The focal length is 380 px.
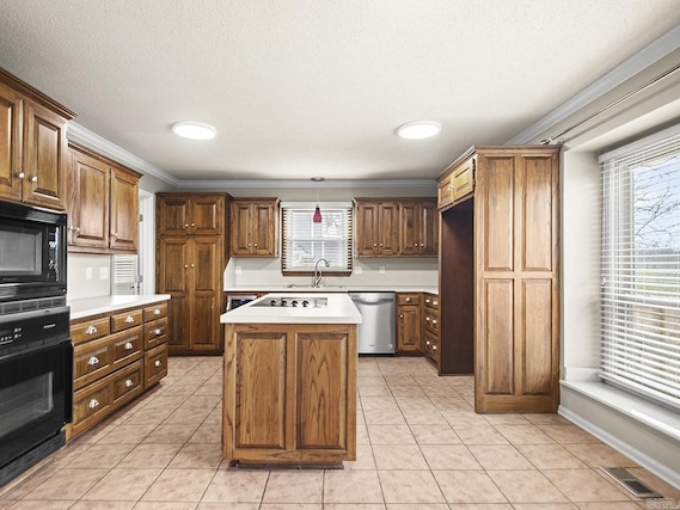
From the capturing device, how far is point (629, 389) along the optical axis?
2.92 meters

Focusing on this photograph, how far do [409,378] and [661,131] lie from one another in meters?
3.09

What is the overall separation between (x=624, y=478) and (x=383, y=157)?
360 centimetres

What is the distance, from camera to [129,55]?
7.50 feet

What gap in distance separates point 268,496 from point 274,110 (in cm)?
275

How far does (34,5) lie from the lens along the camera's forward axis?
1836 millimetres

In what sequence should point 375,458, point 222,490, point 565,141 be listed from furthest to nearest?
point 565,141 > point 375,458 > point 222,490

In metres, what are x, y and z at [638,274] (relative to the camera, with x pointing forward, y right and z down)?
(2.89, 2.18, 0.14)

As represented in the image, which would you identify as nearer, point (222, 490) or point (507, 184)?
point (222, 490)

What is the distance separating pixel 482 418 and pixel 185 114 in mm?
3550

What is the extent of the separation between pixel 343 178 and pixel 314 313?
3764mm

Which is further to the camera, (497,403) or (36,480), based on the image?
(497,403)

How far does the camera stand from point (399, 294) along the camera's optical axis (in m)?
5.36

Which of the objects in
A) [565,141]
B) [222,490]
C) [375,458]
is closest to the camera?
[222,490]

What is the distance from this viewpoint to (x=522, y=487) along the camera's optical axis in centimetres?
217

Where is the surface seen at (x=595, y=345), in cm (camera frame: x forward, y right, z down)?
(321, 208, 74)

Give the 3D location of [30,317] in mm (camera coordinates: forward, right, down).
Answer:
(2074, -1744, 350)

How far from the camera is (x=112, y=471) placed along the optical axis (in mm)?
2239

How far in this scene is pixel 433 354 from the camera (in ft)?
16.0

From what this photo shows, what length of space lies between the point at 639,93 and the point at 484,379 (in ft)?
7.51

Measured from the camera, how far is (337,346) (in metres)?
2.29

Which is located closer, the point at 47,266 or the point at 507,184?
the point at 47,266

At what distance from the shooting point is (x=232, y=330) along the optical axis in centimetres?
226
